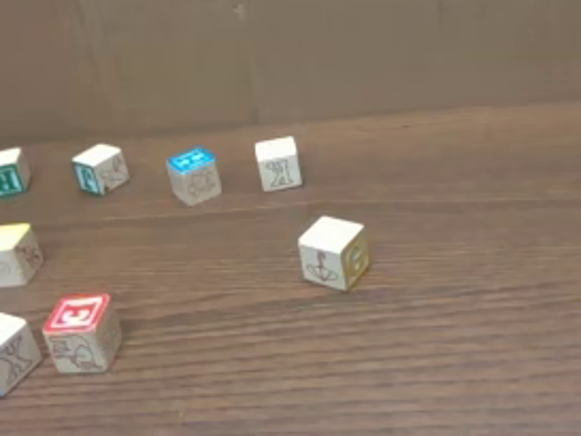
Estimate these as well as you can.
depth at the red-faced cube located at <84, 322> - 0.369 m
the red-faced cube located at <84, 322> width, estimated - 0.039 m
